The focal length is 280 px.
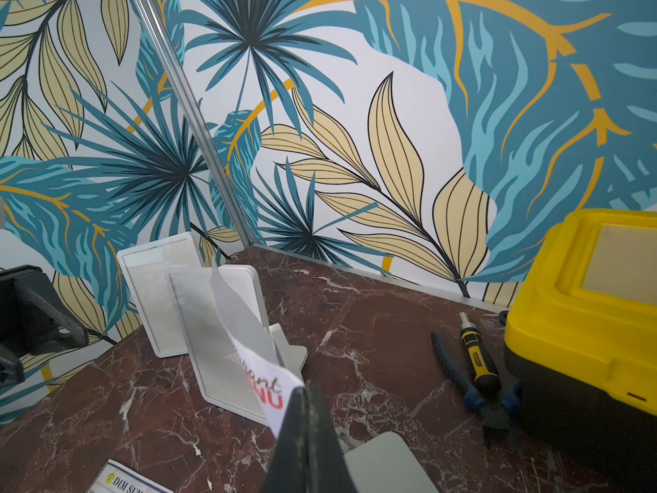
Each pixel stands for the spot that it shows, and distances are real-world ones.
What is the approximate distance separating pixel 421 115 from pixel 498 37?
112 millimetres

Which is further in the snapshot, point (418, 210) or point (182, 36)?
point (182, 36)

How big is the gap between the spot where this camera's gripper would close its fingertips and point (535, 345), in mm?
217

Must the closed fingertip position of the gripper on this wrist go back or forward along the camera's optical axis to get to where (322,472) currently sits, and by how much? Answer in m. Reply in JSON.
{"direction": "back", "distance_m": 0.033}

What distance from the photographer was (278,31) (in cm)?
48.1

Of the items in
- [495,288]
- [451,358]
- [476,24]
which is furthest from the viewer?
[495,288]

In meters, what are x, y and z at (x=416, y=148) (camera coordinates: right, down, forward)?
(0.133, -0.142, 0.441)

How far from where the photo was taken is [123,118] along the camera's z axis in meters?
0.633

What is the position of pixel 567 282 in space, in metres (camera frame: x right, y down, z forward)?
(0.186, 0.026, 0.236)

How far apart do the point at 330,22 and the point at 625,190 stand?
1.391ft

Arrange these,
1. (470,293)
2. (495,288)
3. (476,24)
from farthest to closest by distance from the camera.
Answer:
(470,293)
(495,288)
(476,24)

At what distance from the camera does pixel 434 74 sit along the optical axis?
1.241 feet

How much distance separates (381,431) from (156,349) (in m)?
0.462

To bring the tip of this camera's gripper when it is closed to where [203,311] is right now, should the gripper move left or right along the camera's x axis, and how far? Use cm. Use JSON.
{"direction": "left", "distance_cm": 16.7}

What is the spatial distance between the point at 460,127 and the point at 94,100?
76.0cm

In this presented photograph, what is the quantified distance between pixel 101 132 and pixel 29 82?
0.444ft

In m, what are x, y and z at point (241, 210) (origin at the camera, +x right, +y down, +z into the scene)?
(-0.286, -0.108, 0.875)

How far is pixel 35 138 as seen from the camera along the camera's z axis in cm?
52.1

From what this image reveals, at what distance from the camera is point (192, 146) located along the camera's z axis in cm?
77.0

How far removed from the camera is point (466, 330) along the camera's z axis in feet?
1.341

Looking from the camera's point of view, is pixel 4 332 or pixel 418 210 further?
pixel 418 210

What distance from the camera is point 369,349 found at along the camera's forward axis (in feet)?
1.478

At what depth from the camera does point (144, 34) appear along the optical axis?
640 millimetres

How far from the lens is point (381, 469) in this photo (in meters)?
0.313

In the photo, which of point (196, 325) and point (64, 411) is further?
point (64, 411)

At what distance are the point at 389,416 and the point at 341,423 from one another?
0.063 meters

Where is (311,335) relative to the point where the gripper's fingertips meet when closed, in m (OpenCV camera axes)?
(-0.027, 0.101, 0.409)
